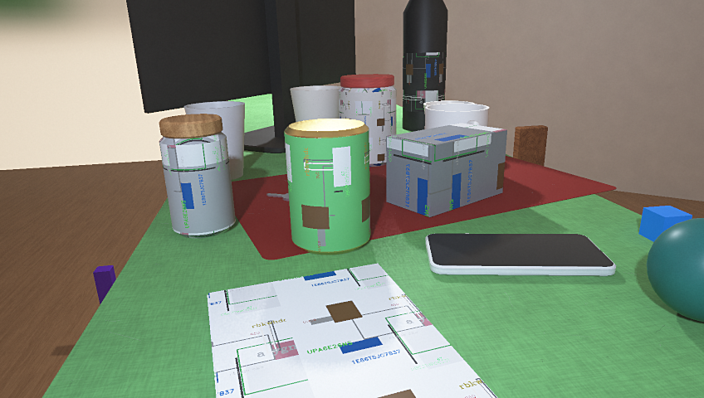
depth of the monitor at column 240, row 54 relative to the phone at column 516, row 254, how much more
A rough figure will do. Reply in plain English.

Seen from the camera, the monitor at column 240, row 54 lies further off than the phone at column 516, row 254 by about 408 mm.

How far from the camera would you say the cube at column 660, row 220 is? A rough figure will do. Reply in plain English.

From where the picture was taken, the cube at column 660, row 220 is about 418 mm away.

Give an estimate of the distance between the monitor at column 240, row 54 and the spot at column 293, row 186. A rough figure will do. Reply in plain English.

A string stretched from the monitor at column 240, row 54 to the spot at column 293, row 186 would measure 474 mm.

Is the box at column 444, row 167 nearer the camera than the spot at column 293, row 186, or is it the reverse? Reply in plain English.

Comparing the box at column 444, row 167 with the spot at column 293, row 186, the nearer to the camera is the spot at column 293, row 186.

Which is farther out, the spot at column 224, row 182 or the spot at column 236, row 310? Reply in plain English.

Looking at the spot at column 224, row 182 and the spot at column 236, row 310, the one further back is the spot at column 224, row 182.

